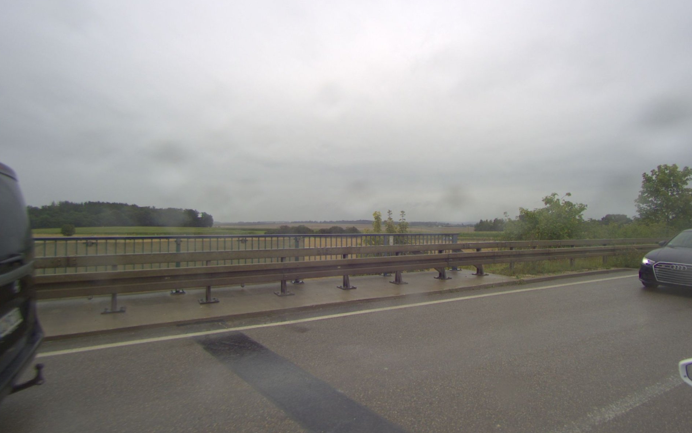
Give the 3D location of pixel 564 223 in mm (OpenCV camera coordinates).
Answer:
(10242, 323, 16776)

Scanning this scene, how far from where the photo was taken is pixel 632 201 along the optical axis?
987 inches

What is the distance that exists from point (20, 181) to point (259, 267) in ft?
14.6

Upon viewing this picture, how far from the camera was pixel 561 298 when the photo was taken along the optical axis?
698 cm

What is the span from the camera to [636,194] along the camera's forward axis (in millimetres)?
25027

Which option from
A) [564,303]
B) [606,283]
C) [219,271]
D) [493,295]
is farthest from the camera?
[606,283]

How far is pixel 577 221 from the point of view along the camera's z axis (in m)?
17.4

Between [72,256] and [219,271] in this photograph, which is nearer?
[72,256]

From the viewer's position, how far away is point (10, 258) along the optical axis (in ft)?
5.78

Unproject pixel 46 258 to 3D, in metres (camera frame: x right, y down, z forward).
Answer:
(-1.53, 0.21, 1.85)

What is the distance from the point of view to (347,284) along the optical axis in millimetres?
7333

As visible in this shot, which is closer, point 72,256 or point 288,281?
point 72,256

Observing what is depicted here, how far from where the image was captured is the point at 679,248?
829 cm

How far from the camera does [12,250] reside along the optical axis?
1808 millimetres

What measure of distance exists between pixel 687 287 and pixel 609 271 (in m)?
2.60

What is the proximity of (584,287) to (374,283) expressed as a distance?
489cm

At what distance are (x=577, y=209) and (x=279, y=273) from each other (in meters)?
17.4

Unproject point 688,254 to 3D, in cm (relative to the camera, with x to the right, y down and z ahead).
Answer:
(768, 83, 802)

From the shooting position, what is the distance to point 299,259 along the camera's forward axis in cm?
767

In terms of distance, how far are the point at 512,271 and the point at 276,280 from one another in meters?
6.62

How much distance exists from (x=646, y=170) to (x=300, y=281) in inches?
1086

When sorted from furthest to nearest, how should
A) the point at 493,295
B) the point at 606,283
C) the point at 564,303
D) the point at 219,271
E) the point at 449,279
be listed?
the point at 606,283 > the point at 449,279 > the point at 493,295 > the point at 564,303 > the point at 219,271

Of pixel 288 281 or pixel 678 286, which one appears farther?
pixel 678 286
